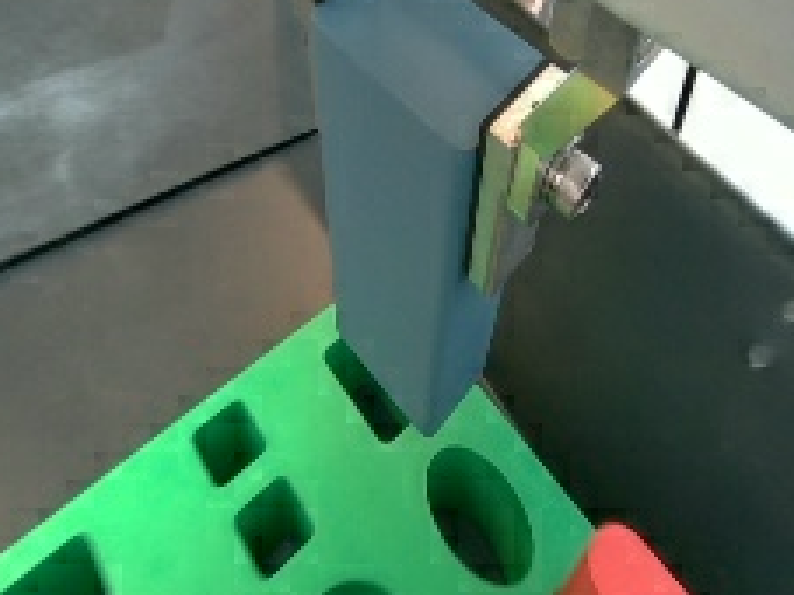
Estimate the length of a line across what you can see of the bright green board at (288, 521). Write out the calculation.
Physical size ≈ 23.7 cm
Opposite edges: (43, 521), (585, 521)
Size in the image = 585 - 43 = 542 px
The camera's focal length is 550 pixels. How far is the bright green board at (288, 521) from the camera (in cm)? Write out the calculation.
Depth = focal length · physical size / size in the image = 550 · 23.7 / 542 = 24.0 cm
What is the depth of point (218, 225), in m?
0.397
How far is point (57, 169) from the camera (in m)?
0.373
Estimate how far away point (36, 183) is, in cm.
36.7
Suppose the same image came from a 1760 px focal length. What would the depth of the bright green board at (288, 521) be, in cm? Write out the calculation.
Depth = focal length · physical size / size in the image = 1760 · 23.7 / 542 = 77.0 cm
